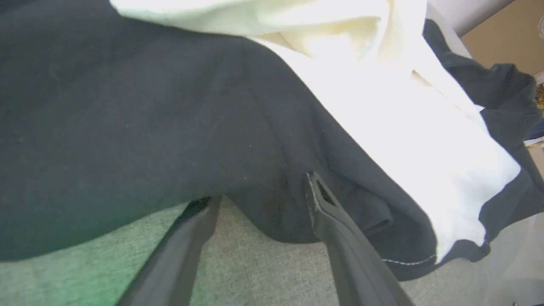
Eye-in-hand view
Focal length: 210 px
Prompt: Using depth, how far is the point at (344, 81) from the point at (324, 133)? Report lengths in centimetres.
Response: Roughly 4.0 cm in a straight line.

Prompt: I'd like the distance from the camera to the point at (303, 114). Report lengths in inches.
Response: Roughly 4.5 in.

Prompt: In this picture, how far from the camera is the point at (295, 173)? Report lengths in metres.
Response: About 0.104 m.

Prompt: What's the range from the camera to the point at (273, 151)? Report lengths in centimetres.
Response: About 10.3 cm.

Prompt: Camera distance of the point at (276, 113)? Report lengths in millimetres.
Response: Looks like 110 mm.

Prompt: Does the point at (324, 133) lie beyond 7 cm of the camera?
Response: yes

